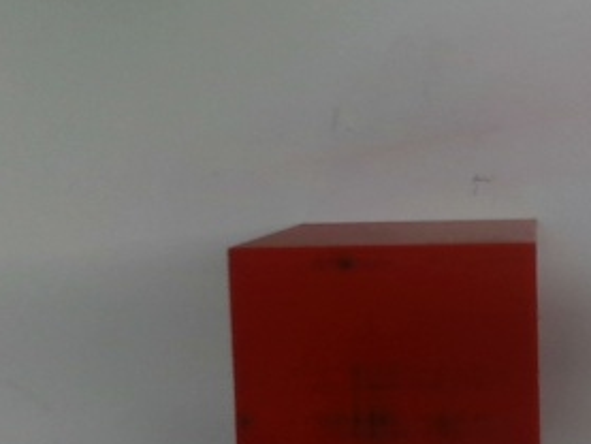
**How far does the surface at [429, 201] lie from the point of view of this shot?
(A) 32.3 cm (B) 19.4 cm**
B

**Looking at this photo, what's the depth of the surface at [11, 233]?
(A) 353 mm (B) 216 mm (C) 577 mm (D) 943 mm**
B

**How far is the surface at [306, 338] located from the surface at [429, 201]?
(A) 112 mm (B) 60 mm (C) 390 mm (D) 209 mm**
B

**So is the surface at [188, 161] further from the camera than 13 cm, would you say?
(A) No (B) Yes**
B

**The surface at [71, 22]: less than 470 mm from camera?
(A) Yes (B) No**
A

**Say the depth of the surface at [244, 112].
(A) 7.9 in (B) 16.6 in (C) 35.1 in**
A

